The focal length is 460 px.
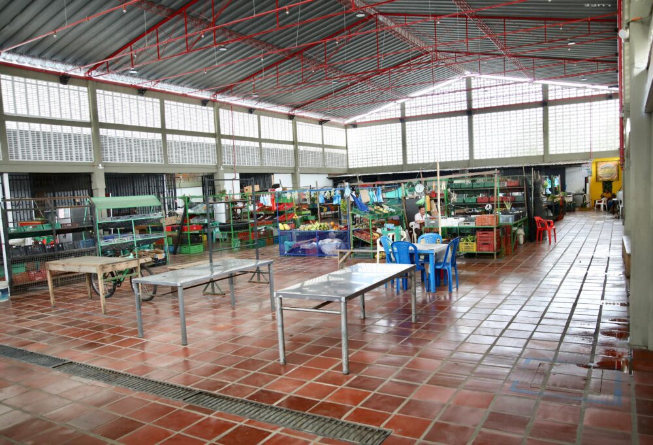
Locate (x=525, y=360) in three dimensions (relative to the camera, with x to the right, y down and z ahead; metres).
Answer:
(1.92, 1.33, 4.48)

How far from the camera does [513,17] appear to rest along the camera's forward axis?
47.6ft

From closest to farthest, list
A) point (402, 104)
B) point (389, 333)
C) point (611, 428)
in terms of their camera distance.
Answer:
point (611, 428) < point (389, 333) < point (402, 104)

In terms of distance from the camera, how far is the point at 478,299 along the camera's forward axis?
23.0 feet

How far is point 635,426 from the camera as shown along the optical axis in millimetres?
3191

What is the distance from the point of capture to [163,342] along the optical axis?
5715 millimetres

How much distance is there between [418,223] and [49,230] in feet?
28.6

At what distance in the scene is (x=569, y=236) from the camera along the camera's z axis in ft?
46.2

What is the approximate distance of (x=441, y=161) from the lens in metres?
27.5

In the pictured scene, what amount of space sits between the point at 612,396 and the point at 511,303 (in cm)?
308

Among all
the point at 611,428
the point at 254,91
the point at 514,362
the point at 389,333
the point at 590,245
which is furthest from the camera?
the point at 254,91

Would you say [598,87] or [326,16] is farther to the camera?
[598,87]

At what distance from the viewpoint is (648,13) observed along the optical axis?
4.52 meters

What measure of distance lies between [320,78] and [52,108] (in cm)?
1046

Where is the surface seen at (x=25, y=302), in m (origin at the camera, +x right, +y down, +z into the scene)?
(-5.61, 1.50, 8.66)

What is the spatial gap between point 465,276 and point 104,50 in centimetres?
1233

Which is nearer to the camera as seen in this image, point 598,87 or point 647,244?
point 647,244

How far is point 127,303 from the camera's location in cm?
814

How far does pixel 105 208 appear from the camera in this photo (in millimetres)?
10812

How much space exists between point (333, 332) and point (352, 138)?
25.3 m

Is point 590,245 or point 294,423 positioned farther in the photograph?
point 590,245

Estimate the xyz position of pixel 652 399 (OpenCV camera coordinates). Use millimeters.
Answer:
(2494, 1353, 3545)

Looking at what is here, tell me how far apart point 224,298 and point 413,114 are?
22185mm
